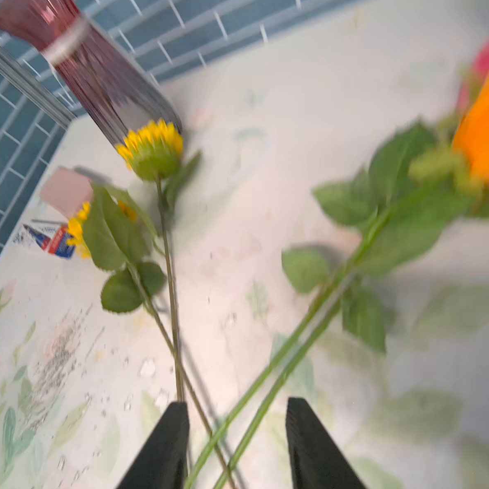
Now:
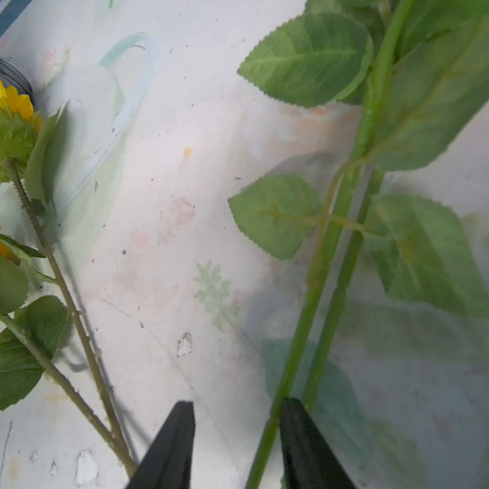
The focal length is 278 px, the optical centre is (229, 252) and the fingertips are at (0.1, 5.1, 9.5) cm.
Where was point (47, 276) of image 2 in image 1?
[160, 250]
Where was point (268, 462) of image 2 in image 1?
[255, 393]
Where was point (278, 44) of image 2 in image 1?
[335, 190]
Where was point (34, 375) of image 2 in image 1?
[137, 303]
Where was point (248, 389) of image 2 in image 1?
[258, 354]
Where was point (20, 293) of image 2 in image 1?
[140, 252]
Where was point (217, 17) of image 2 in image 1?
[311, 147]
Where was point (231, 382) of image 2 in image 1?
[251, 348]
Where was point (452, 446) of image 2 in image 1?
[350, 412]
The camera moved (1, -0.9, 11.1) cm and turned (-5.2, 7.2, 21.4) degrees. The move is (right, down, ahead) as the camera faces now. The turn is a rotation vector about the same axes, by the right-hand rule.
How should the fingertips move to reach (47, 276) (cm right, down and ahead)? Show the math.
In image 1: (160, 250)
Lens distortion: small
Without the rotation = (160, 250) rotated by (5.2, -7.2, -21.4) degrees = (122, 258)
Disparity in x = 122 - 47 = 75 px
Pixels from centre = 122 - 229 = -107 px
Depth = (focal length * move right - pixels from centre * move ahead) / disparity = (278 * 1 - (-107) * 11.1) / 75 = (278 - (-1187.7)) / 75 = 1465.7 / 75 = 19.5 cm
Right of the camera = (x - centre x) * depth / focal length = (47 - 229) * 19.5 / 278 = -12.8 cm
Down from the camera = (y - centre y) * depth / focal length = (276 - 252) * 19.5 / 278 = 1.7 cm
Offset = (right, down, depth) - fingertips = (-12.8, 1.7, 19.5) - (0.1, 5.1, 9.5) = (-12.9, -3.4, 10.0) cm
Between the fingers? no
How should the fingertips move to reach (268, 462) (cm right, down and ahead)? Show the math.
In image 1: (255, 393)
Lens distortion: small
Without the rotation = (255, 393) rotated by (5.2, -7.2, -21.4) degrees = (263, 350)
Disparity in y = 350 - 462 = -112 px
Pixels from centre = 350 - 252 = 98 px
Depth = (focal length * move down - pixels from centre * move ahead) / disparity = (278 * (-0.9) - 98 * 11.1) / (-112) = (-250.2 - 1087.8) / (-112) = -1338 / (-112) = 11.9 cm
Right of the camera ≈ 1.7 cm
Down from the camera ≈ 8.3 cm
Offset = (right, down, depth) - fingertips = (1.7, 8.3, 11.9) - (0.1, 5.1, 9.5) = (1.6, 3.2, 2.4) cm
Between the fingers? no
